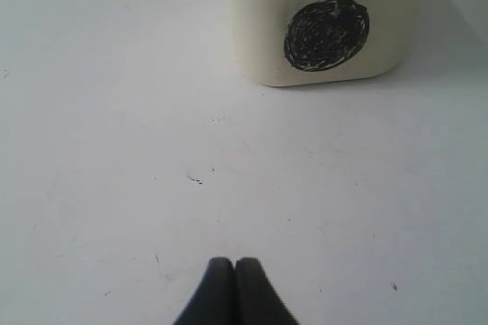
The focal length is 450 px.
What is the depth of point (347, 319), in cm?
23.7
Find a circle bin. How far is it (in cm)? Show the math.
Position in the image: (255, 36)
Edge pixels: (231, 30), (411, 30)
Apparent span = 411 - 231 = 180 px
True span: about 14.8 cm
Distance from the camera = focal length * true span / apparent span = 450 * 14.8 / 180 = 37.0 cm
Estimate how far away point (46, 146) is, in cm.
36.2
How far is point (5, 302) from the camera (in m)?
0.259
